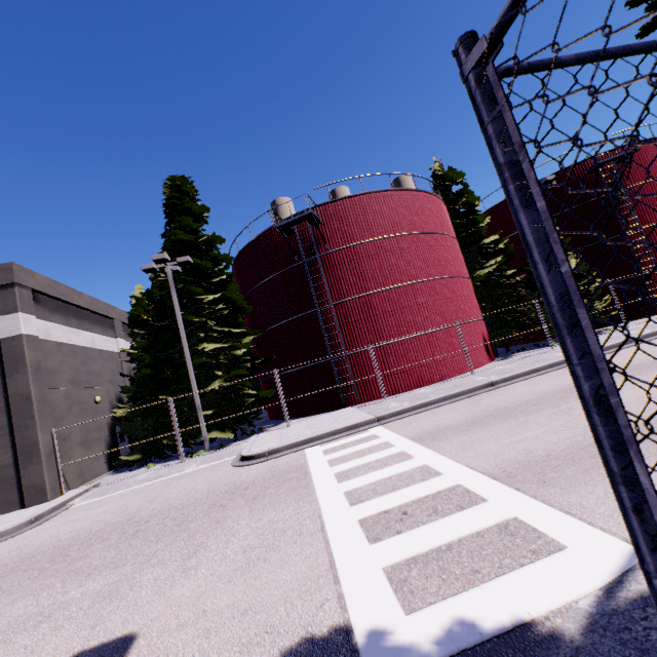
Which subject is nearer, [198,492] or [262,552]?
[262,552]

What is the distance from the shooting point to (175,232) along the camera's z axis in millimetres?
19656

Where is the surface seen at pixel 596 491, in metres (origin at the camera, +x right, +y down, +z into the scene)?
(3.54, 2.15, 4.34)

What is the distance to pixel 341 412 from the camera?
16.7 meters

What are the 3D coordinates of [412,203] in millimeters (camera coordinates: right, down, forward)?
(5388, -8033, 21156)

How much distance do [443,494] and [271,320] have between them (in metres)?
17.6

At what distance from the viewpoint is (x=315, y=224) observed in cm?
1898

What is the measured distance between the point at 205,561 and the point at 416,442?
5.54 m

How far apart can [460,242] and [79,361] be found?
28.2 m

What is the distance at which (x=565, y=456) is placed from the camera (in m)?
5.59

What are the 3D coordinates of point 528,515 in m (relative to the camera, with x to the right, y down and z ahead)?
(2.56, 2.41, 4.22)

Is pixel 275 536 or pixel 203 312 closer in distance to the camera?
pixel 275 536

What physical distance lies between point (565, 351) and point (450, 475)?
19.9 feet

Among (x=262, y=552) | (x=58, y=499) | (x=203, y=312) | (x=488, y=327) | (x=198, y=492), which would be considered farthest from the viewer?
(x=488, y=327)

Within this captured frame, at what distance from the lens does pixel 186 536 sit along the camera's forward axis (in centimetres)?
669

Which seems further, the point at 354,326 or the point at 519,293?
the point at 519,293

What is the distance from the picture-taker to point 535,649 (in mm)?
2520

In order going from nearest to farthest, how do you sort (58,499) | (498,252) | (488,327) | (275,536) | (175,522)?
(275,536) → (175,522) → (58,499) → (488,327) → (498,252)

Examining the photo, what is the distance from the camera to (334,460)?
9250mm

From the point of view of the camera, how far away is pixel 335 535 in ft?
16.7

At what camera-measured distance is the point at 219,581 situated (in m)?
4.68

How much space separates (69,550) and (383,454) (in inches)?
311

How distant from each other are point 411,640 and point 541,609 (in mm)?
1160
